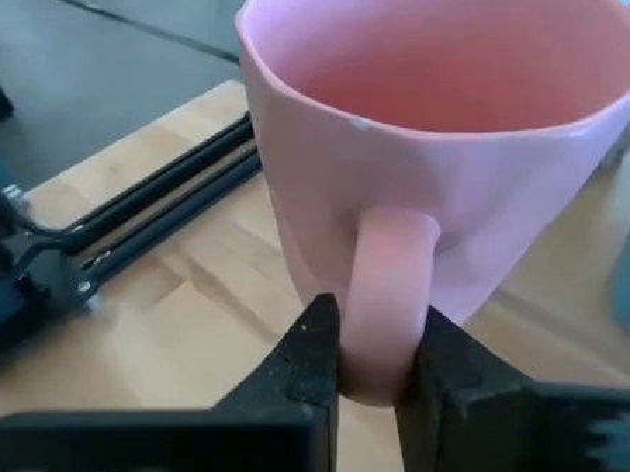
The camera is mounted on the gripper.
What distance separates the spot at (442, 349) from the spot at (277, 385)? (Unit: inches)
Just about 1.1 inches.

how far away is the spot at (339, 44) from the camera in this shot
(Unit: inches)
5.6 inches or so.

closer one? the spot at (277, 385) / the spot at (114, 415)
Going with the spot at (114, 415).

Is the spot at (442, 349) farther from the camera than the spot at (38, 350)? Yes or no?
no

